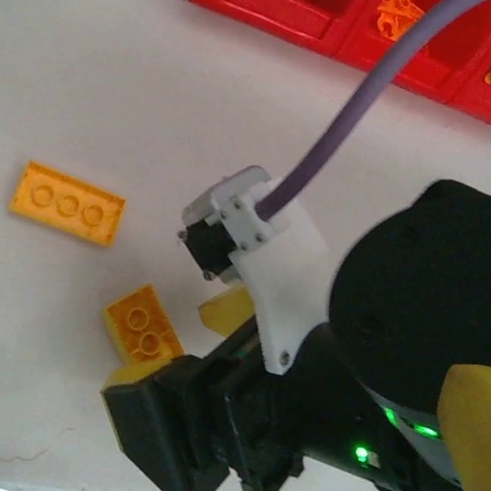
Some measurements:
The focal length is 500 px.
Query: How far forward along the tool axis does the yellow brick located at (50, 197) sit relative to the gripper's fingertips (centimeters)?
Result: Around 20.1 cm
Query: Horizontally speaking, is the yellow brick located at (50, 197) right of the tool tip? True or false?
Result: False
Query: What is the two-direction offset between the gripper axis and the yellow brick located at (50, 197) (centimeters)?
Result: Left: 8.0 cm, down: 5.2 cm
